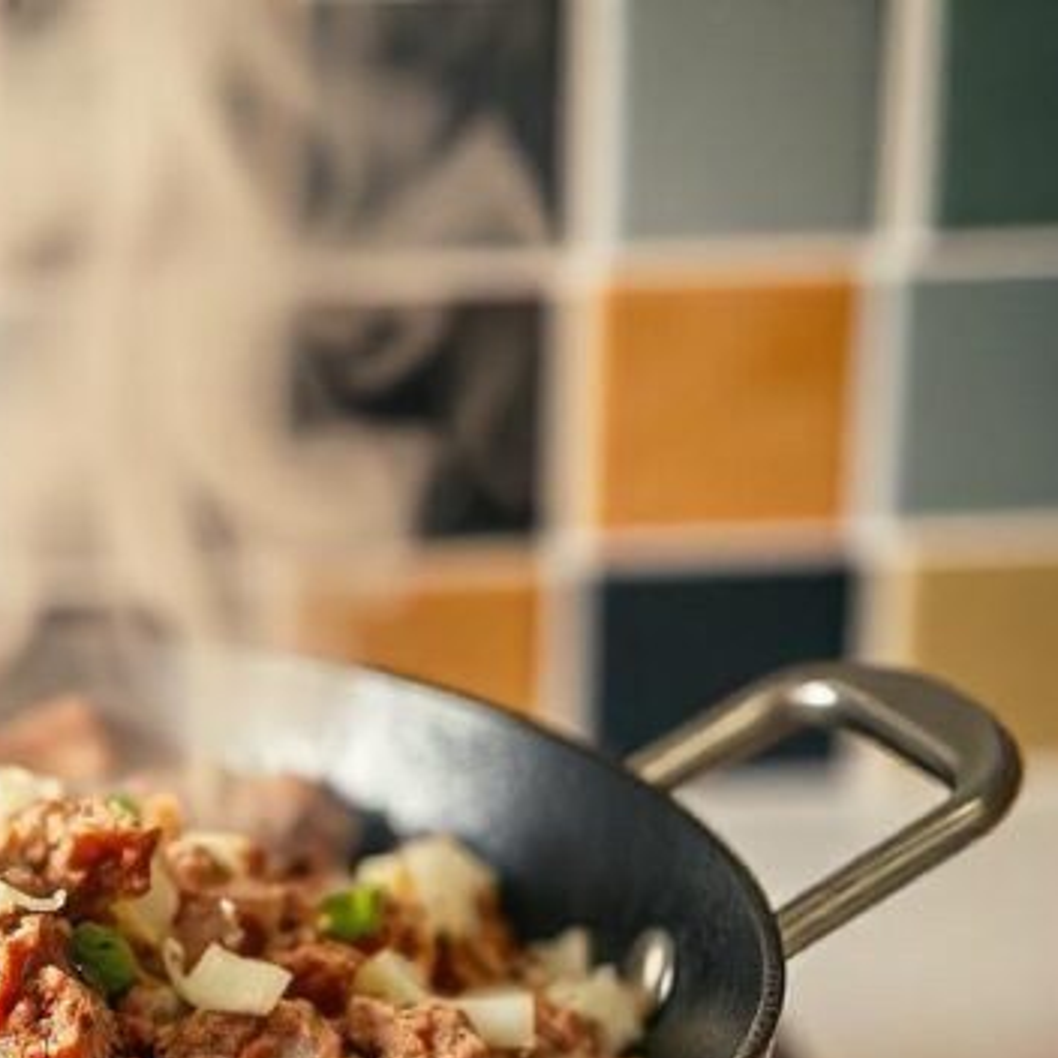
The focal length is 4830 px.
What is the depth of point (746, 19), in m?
1.030
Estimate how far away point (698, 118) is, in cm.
103.7
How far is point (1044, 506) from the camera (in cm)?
107.8
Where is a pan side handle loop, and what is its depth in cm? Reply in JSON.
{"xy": [885, 725], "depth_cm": 85.1}
